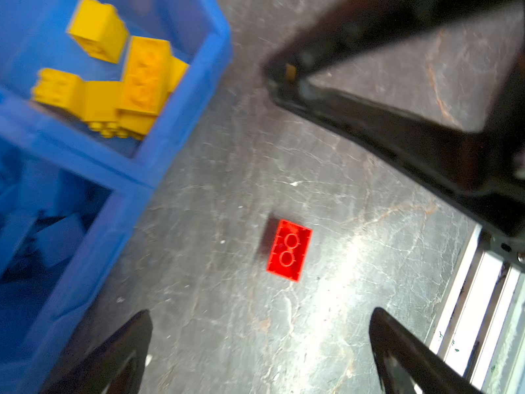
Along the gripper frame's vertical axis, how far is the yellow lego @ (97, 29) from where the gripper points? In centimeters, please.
Offset is 12.6 cm up.
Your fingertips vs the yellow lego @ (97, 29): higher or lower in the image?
The fingertips are lower in the image.
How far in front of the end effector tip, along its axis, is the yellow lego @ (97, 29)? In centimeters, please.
The yellow lego @ (97, 29) is 20.2 cm ahead.
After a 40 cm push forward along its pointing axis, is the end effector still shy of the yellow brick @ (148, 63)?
No
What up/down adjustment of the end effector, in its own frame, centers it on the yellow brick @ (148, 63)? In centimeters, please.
Move 9.7 cm up.
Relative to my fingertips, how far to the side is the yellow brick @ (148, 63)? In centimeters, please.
9.8 cm left or so.
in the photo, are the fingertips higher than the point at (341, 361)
Yes.
